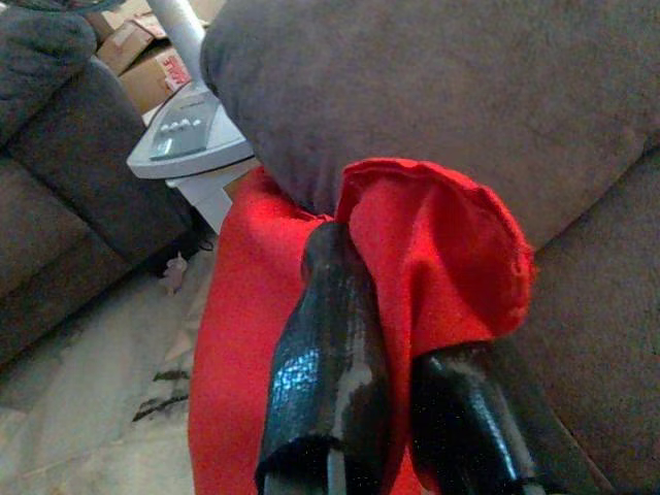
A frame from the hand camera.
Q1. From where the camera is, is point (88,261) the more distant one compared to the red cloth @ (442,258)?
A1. yes

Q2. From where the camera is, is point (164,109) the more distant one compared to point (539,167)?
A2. yes

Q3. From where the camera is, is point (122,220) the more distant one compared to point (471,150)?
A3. yes

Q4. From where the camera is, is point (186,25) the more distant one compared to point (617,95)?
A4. yes

